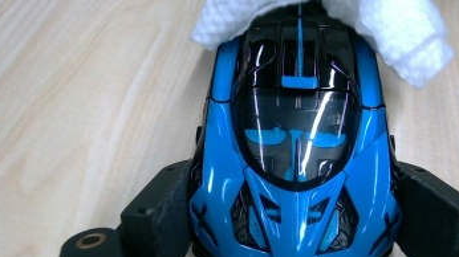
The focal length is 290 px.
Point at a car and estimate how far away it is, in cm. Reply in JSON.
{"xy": [295, 213], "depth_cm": 7.4}
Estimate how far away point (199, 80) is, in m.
0.135
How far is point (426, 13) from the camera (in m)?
0.092
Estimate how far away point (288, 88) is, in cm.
8.2
